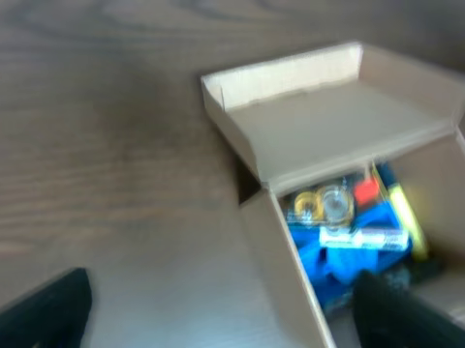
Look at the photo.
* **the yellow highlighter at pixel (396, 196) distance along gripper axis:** 230 mm.
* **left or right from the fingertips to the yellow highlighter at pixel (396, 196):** Right.
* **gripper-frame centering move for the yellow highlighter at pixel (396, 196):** 196 mm to the right / 102 mm down.
